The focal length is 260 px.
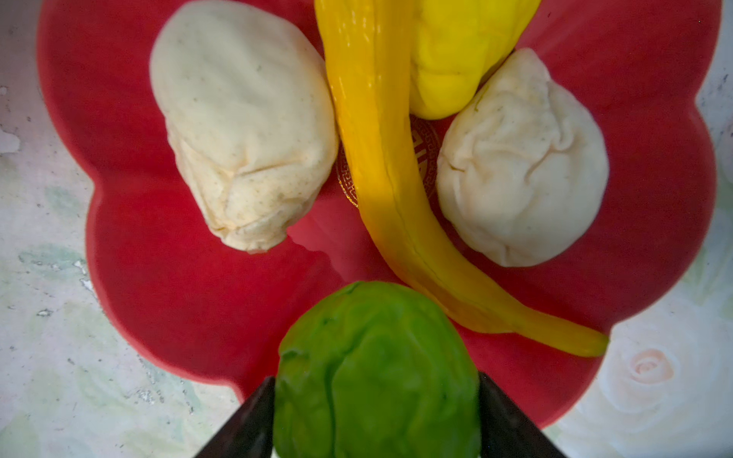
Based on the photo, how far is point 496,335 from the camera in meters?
0.12

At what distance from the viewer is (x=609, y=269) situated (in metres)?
0.11

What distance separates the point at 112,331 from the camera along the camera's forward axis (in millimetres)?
156

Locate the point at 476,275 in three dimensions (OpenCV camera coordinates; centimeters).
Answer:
(4.7, 1.9, 10.8)

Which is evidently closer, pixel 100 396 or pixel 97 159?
pixel 97 159

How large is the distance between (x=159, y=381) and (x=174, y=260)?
0.10m

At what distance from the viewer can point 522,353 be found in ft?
0.38

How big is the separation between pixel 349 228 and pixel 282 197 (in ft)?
0.18

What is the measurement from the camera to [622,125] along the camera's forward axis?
112mm

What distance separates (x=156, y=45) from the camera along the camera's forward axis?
0.255ft

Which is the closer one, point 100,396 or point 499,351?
point 499,351

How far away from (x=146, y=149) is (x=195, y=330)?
2.82 inches

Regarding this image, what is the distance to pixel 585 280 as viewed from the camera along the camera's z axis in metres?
0.12

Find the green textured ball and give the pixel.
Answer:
[377, 369]

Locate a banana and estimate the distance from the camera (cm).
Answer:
[380,158], 9.3 cm

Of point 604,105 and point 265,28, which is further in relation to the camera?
point 604,105

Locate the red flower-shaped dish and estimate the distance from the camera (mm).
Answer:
[157,278], 105 mm

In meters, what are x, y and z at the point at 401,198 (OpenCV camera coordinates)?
(0.014, -0.011, 0.099)

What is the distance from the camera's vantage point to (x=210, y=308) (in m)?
0.11

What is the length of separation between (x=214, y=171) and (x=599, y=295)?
0.16 metres
